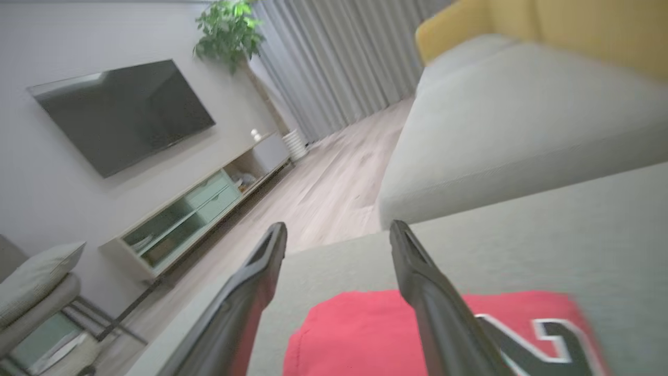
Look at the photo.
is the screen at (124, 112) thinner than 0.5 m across nope
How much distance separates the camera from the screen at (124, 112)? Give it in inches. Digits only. 79.5
